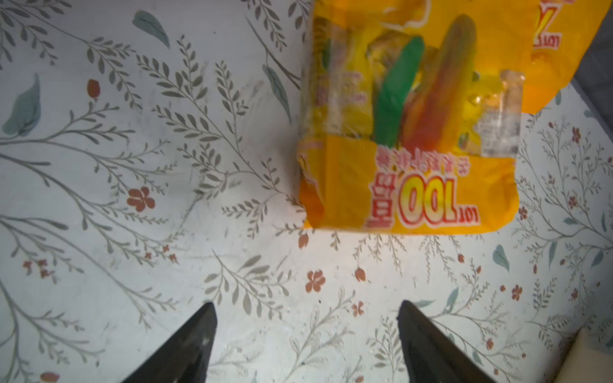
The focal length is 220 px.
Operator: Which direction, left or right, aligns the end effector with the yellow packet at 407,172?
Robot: right
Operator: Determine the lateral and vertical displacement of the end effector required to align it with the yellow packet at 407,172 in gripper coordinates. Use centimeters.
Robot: right 5.4 centimeters; up 4.5 centimeters
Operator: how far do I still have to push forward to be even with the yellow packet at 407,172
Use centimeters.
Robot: 4.4 centimeters
